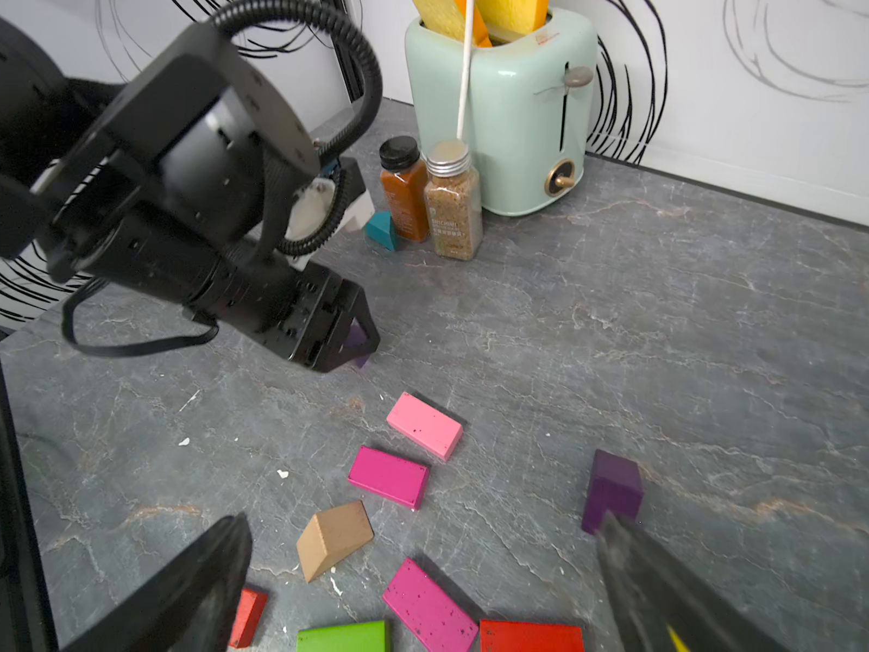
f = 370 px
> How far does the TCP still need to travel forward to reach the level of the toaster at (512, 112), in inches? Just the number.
13.0
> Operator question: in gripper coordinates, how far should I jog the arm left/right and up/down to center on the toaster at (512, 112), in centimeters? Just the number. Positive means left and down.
-8.0, -10.1
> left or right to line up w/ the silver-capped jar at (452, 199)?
right
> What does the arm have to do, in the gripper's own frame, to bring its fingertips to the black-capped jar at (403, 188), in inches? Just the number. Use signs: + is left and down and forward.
1.0, -1.3, 13.9
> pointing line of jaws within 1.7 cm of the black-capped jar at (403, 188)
Nope
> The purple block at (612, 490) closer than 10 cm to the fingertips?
Nope
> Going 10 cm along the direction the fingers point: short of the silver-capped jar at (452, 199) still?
Yep
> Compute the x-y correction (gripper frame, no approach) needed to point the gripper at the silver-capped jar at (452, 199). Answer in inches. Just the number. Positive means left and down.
-1.0, -1.2
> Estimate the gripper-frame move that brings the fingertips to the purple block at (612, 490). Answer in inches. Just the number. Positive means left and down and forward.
-4.9, 4.5, 4.4
